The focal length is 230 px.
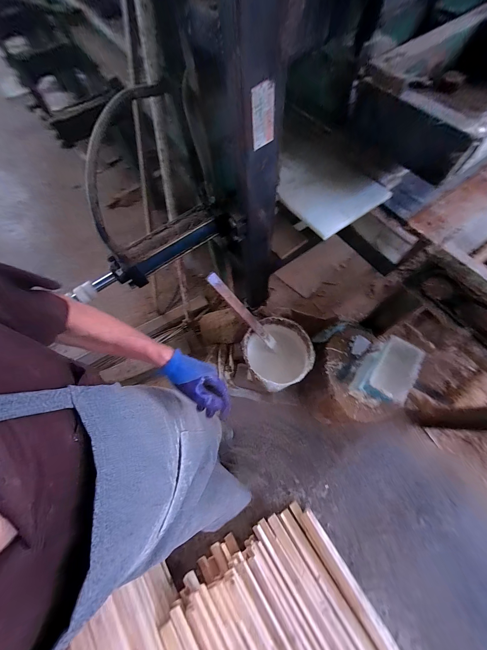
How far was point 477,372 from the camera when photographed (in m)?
1.206

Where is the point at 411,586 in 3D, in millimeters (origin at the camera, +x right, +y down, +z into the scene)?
(793, 1231, 1096)

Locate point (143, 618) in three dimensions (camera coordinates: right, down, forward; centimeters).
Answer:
(-33.7, 98.5, 78.2)

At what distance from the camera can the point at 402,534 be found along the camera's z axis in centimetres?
110.0

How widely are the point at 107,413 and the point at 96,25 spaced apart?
3.639 feet

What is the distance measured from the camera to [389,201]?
2.293 feet

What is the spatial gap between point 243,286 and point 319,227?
0.539m

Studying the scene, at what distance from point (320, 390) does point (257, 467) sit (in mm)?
522

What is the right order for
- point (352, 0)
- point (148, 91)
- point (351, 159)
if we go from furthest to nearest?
1. point (351, 159)
2. point (148, 91)
3. point (352, 0)

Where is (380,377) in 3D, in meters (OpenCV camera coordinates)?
(0.500, 0.192, 0.847)

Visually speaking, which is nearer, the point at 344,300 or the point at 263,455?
the point at 263,455

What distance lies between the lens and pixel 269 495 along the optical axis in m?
1.144

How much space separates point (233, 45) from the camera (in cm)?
38.0

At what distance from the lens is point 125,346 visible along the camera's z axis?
16.29 inches

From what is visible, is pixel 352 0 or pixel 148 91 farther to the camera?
pixel 148 91

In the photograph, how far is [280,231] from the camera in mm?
862

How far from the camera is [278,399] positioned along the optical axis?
1.232m

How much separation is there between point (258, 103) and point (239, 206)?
21.9 centimetres

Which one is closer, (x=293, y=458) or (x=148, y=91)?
(x=148, y=91)

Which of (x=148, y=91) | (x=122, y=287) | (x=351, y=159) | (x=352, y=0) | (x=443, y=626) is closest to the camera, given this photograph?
(x=352, y=0)

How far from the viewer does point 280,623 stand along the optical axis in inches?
35.48

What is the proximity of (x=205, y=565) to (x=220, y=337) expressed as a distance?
3.459 feet

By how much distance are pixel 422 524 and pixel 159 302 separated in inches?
74.16
